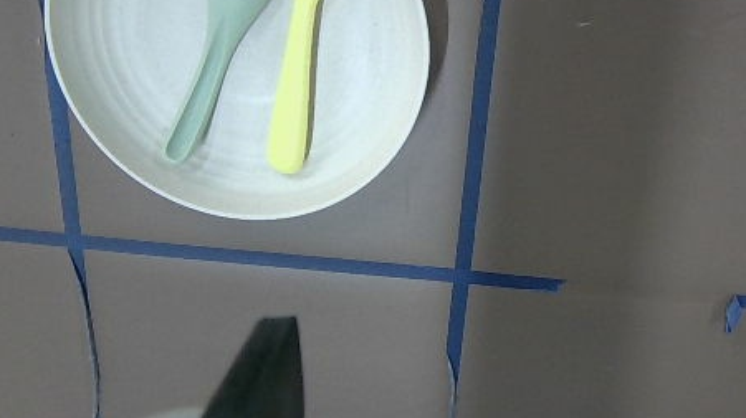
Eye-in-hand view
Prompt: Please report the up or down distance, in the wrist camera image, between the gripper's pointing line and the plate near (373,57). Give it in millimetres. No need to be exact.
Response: up by 30 millimeters

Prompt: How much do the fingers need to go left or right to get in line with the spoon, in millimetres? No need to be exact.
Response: left by 147 millimeters

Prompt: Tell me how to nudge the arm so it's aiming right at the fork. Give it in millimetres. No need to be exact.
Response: left by 111 millimeters; up by 45 millimeters

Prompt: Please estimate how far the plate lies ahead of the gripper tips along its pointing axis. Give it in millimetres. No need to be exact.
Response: 275 millimeters

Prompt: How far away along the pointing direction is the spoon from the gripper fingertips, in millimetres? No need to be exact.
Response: 261 millimeters

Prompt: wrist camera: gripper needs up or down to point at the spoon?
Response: up

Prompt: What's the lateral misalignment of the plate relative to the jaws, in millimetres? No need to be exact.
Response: left by 74 millimeters

